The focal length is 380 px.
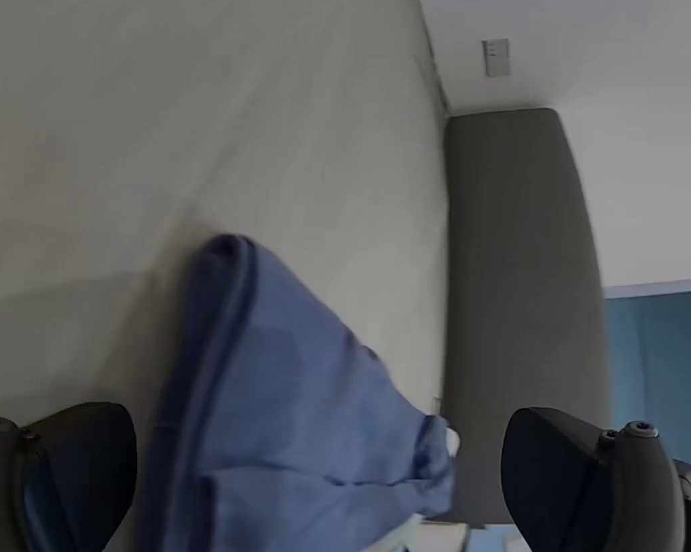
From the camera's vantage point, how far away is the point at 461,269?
1.202 m

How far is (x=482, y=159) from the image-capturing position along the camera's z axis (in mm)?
1359

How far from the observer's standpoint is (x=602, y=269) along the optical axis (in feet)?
3.635

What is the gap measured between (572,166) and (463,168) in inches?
16.61

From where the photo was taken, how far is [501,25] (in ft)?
3.648

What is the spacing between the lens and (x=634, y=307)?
4545 mm

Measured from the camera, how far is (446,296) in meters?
1.143

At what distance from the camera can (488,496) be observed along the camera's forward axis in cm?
89.3

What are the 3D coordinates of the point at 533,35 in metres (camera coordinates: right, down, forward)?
(0.717, -0.867, 1.120)

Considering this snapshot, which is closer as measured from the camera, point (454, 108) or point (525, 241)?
point (525, 241)

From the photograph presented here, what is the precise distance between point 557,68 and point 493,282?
0.925 m

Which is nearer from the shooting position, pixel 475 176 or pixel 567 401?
pixel 567 401

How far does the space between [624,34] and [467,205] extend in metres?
0.958

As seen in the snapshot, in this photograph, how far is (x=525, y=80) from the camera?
131.3cm

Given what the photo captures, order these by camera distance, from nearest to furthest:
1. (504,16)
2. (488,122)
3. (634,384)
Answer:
(504,16), (488,122), (634,384)

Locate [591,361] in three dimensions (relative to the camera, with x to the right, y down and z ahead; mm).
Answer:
(703, 264, 949)

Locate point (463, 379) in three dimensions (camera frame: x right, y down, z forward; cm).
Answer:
(33.9, 30.4, 105.5)

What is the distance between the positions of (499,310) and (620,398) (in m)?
4.710

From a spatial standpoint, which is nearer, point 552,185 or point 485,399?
point 485,399

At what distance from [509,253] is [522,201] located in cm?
21.5

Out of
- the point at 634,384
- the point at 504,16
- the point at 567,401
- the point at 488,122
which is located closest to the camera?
the point at 567,401

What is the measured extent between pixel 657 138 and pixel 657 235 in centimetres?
49.3

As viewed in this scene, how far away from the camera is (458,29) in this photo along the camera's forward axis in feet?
3.817
